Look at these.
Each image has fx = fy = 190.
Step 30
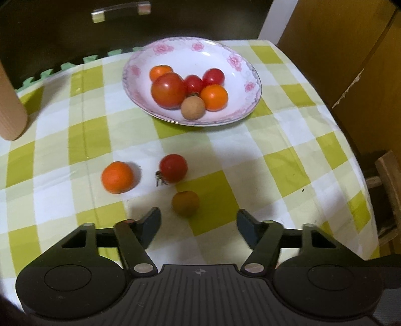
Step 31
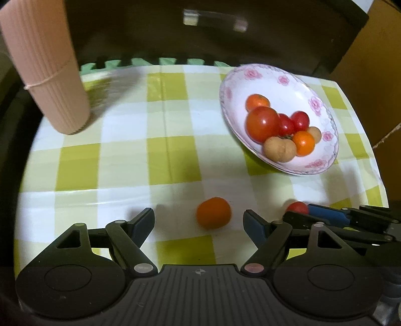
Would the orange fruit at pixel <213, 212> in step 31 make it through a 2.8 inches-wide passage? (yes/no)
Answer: Yes
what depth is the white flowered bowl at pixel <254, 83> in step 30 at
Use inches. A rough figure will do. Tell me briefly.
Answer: Depth: 9 inches.
